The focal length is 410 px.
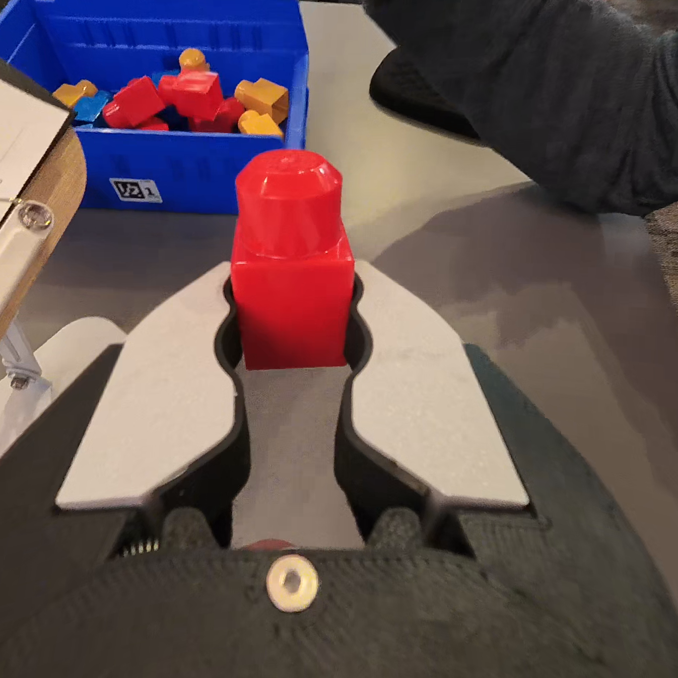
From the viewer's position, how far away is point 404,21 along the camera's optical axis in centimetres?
26.6

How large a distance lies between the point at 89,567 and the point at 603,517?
0.073m

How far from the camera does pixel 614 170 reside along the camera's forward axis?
352mm

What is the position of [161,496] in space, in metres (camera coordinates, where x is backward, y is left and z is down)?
(-0.062, 0.028, 0.024)

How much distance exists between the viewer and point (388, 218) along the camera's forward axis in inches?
15.50

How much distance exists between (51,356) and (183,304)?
0.276 m

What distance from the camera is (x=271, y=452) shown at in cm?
29.5

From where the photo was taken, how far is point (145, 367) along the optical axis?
8.2 cm

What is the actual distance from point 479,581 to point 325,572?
1.9 centimetres

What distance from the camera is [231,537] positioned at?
10.67 inches

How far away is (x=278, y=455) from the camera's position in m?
0.295

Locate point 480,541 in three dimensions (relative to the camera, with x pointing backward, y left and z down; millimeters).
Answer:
(-62, -19, 28)

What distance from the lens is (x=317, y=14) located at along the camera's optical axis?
534mm

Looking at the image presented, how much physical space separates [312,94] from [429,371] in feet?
1.588

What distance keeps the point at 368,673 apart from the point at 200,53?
1.639ft

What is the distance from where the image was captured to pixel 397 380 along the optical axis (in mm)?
86

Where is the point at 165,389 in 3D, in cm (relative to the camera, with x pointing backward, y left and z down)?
(-7.8, 3.5, 1.0)
